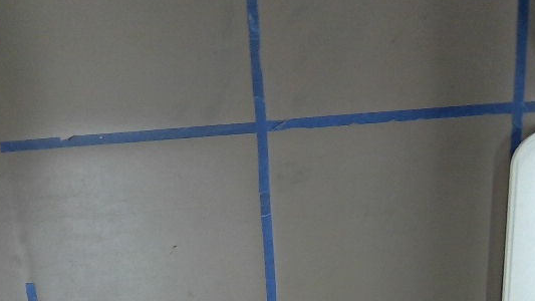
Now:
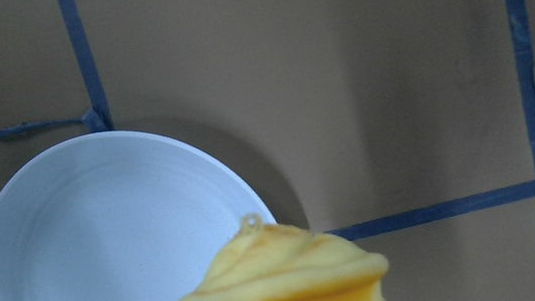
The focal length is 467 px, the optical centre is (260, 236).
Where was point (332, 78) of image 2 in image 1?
[136, 28]
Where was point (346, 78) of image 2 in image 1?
[144, 30]
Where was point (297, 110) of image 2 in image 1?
[111, 45]
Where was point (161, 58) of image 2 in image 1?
out of view
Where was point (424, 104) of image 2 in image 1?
[191, 58]
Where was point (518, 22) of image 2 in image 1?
[252, 18]
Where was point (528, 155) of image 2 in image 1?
[252, 105]
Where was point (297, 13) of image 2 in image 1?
out of view
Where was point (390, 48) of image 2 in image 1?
[174, 17]
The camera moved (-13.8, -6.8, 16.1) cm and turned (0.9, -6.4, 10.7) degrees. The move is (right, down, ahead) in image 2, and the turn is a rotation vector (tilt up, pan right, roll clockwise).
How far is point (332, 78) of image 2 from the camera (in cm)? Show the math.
Same point in image 1: (136, 28)
Lens distortion: small
Without the rotation = (136, 28) rotated by (-0.9, 6.4, -10.7) degrees = (157, 63)
Disparity in x = 157 − 332 = -175 px
Pixels from centre = 157 − 260 = -103 px
Depth = (focal length × move right − pixels from centre × move ahead) / disparity = (467 × (-13.8) − (-103) × 16.1) / (-175) = (-6444.6 − (-1658.3)) / (-175) = -4786.3 / (-175) = 27.4 cm
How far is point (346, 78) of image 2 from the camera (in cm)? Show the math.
Same point in image 1: (144, 30)
Lens distortion: small
Without the rotation = (144, 30) rotated by (-0.9, 6.4, -10.7) degrees = (164, 63)
Disparity in x = 164 − 346 = -182 px
Pixels from centre = 164 − 260 = -96 px
Depth = (focal length × move right − pixels from centre × move ahead) / disparity = (467 × (-13.8) − (-96) × 16.1) / (-182) = (-6444.6 − (-1545.6)) / (-182) = -4899 / (-182) = 26.9 cm
